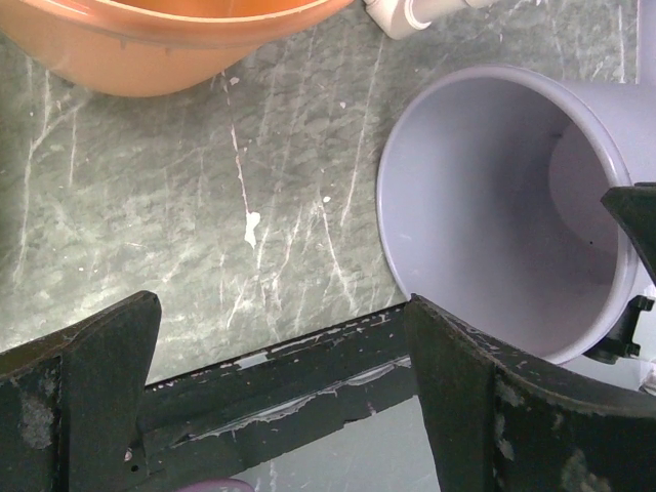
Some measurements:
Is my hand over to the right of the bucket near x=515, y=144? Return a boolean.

False

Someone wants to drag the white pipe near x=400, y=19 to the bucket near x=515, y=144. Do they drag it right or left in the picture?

Right

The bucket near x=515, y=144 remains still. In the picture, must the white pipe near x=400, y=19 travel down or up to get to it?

Down

